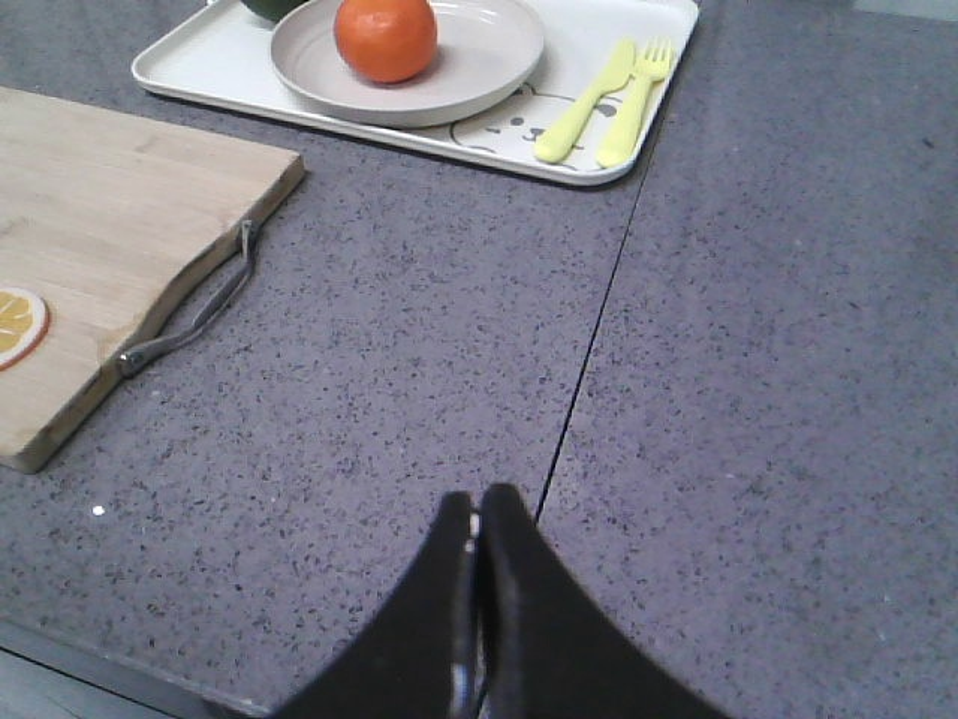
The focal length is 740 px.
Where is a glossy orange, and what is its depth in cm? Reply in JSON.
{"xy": [385, 36], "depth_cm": 49.6}
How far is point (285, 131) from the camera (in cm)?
51.0
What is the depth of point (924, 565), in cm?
29.2
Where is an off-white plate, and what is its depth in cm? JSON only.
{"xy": [487, 45], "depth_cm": 57.8}
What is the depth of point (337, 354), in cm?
37.1
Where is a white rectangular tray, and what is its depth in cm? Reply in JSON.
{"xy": [211, 62], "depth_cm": 56.9}
